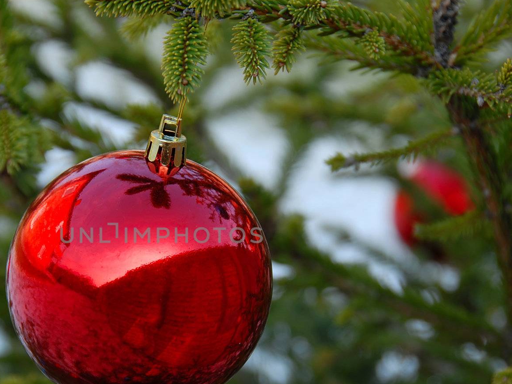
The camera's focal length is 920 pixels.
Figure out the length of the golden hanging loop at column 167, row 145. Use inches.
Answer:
1.0 inches, roughly.
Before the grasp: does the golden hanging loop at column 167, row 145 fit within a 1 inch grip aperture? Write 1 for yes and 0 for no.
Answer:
1
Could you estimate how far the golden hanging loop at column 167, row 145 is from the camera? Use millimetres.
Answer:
Depth: 274 millimetres.
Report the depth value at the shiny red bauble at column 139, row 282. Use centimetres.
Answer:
26.2 centimetres or so.
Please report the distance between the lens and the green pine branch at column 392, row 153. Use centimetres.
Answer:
It's roughly 32.2 centimetres from the lens.
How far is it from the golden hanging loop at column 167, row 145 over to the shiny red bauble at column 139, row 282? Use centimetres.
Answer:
I get 4.3 centimetres.
